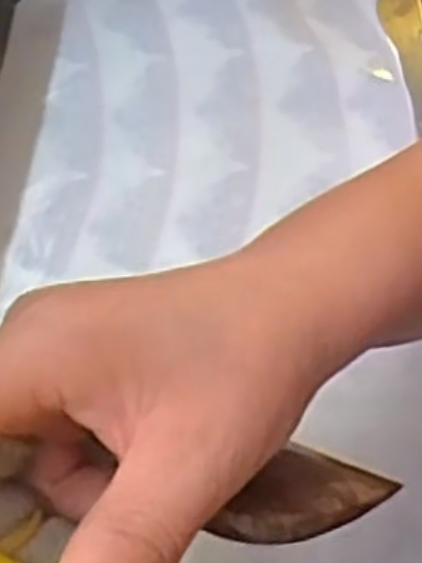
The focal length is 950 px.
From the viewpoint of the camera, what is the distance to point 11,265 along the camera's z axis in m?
0.448

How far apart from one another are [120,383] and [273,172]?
26.8 cm

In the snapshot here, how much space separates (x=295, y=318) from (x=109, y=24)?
35.0 centimetres

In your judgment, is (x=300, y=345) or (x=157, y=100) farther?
(x=157, y=100)

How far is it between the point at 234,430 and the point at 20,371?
5.4 cm

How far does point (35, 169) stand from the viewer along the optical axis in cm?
49.4

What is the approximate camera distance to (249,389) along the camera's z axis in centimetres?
24.9

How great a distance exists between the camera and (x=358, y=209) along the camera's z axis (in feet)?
1.007

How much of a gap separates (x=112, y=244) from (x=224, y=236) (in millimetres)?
54

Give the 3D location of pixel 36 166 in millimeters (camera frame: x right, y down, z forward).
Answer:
(-91, -60, 495)

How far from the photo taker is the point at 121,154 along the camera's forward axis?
50.0cm

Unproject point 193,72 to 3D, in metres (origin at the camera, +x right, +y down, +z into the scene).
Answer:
(-0.011, -0.119, 0.530)

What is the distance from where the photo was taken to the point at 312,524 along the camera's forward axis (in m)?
0.263

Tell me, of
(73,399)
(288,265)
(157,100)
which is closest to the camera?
(73,399)

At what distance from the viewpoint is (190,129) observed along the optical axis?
0.511 m

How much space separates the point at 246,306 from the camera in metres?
0.260

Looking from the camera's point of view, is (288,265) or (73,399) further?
(288,265)

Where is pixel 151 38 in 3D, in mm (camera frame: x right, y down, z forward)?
(-36, -143, 546)

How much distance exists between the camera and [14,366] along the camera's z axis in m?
0.238

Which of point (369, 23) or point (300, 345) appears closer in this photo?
point (300, 345)

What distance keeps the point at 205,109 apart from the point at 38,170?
9.7 centimetres

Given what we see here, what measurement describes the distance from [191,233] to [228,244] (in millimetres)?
19

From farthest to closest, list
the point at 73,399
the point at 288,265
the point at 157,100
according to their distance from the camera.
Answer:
1. the point at 157,100
2. the point at 288,265
3. the point at 73,399
